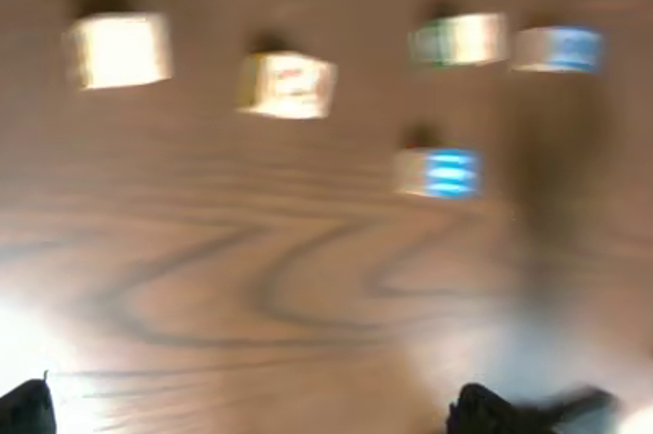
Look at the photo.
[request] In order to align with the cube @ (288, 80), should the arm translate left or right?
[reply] Right
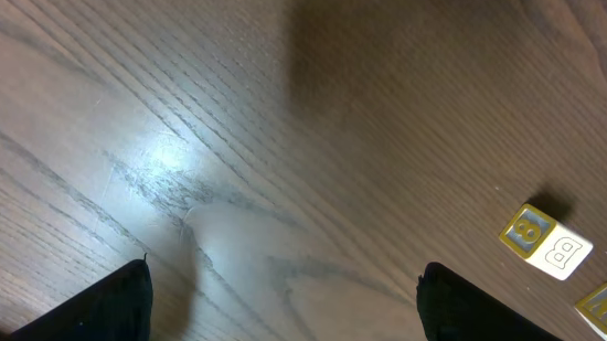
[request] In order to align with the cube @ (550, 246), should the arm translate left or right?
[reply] Right
